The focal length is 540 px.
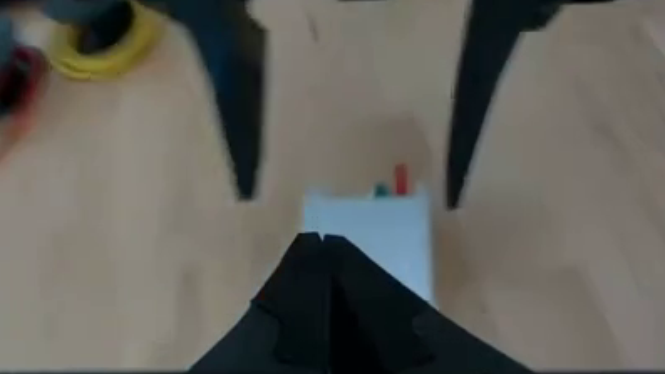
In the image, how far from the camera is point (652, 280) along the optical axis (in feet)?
0.777

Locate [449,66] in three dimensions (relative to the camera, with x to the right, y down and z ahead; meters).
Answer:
(0.063, -0.066, 0.301)

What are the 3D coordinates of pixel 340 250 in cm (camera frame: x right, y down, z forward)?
(0.1, 1.1, 9.7)

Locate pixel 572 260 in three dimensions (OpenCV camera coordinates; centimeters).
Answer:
(10.2, 3.2, 24.5)

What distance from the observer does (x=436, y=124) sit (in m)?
0.286

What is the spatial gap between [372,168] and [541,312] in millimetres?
100

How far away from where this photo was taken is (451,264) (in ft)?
0.821

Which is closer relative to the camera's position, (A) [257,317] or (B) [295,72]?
(A) [257,317]

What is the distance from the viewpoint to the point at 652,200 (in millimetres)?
253

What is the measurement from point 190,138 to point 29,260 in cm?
10.9

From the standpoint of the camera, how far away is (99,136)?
31.3 centimetres

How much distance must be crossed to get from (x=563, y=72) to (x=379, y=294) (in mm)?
249

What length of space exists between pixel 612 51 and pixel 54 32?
34.0 cm

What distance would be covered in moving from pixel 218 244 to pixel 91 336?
0.249ft

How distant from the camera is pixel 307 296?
0.077 metres

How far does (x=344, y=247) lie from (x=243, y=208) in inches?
7.29

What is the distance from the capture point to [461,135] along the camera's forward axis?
190 millimetres

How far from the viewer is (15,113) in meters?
0.332

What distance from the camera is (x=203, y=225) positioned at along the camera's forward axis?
276 mm

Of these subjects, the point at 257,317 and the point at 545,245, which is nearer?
the point at 257,317

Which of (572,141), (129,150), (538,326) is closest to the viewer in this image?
(538,326)

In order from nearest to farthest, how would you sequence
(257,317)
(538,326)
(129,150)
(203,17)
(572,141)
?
(257,317)
(203,17)
(538,326)
(572,141)
(129,150)
